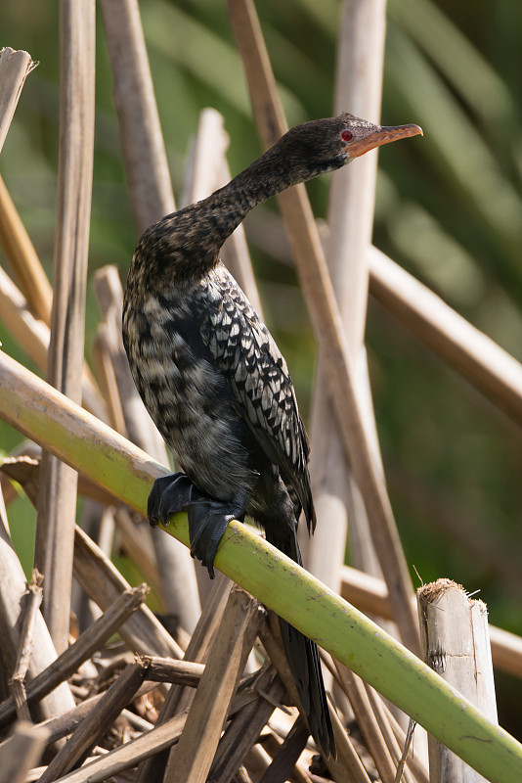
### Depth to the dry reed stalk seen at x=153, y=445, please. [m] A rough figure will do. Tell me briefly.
Roughly 0.80 metres from the viewpoint.

